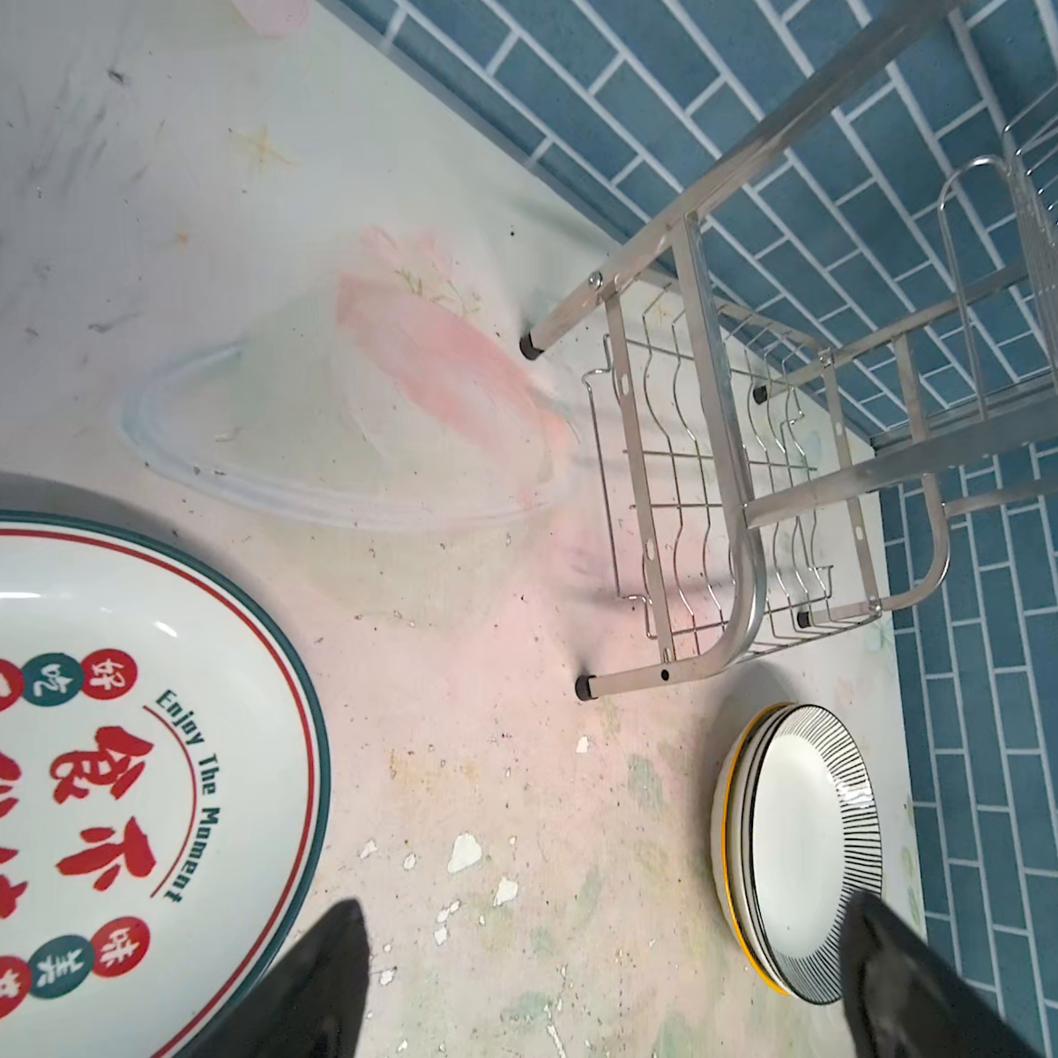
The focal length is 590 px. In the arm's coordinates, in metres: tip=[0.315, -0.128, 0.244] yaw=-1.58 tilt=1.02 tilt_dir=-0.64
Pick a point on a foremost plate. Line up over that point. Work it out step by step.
Foremost plate: pixel (55, 765)
Going straight down, the gripper lands at: (233, 814)
Error right in the image ~ -0.061 m
Error up in the image ~ 0.019 m
Image right, in the arm's axes = (cos(yaw), sin(yaw)) = (cos(-1.58), sin(-1.58)) = (-0.009, -1.000)
Image up, in the arm's axes = (-sin(yaw), cos(yaw)) = (1.000, -0.009)
Move = error right * image right + error up * image up = -0.061 * (-0.009, -1.000) + 0.019 * (1.000, -0.009) = (0.020, 0.061) m
Target = tip + move = (0.315, -0.128) + (0.020, 0.061) = (0.335, -0.067) m
Distance to move = sqrt(0.020**2 + 0.061**2) = 0.064 m
Already lined up (within 0.02 m)? 0.064 >= 0.02, so no
